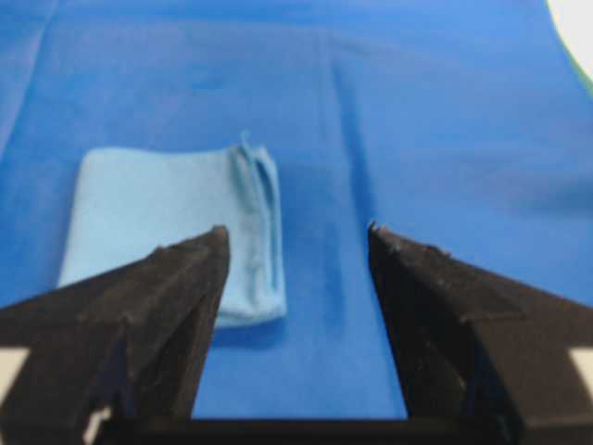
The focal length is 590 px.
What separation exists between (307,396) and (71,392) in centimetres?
28.4

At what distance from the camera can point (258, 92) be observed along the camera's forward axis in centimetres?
52.1

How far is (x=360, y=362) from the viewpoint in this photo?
373mm

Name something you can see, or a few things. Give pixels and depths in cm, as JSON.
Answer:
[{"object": "towel", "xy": [157, 218], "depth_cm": 41.1}]

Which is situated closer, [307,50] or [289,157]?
[289,157]

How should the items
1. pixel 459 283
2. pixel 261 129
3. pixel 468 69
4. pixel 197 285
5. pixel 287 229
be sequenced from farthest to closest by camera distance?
pixel 468 69 → pixel 261 129 → pixel 287 229 → pixel 197 285 → pixel 459 283

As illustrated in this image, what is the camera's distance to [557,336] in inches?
3.49

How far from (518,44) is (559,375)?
1.855 feet

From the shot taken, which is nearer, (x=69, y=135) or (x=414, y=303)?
(x=414, y=303)

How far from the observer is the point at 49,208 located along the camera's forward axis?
43.2 cm

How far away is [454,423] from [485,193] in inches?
15.79

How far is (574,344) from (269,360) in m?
0.296

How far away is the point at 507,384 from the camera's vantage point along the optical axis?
0.086 m

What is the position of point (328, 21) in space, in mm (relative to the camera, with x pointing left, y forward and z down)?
(-42, 590, -197)

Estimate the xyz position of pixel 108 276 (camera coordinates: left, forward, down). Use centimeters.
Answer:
(3.5, 11.6, 1.1)

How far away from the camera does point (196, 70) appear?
0.534m

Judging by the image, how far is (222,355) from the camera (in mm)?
371

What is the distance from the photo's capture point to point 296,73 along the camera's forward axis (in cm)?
53.8
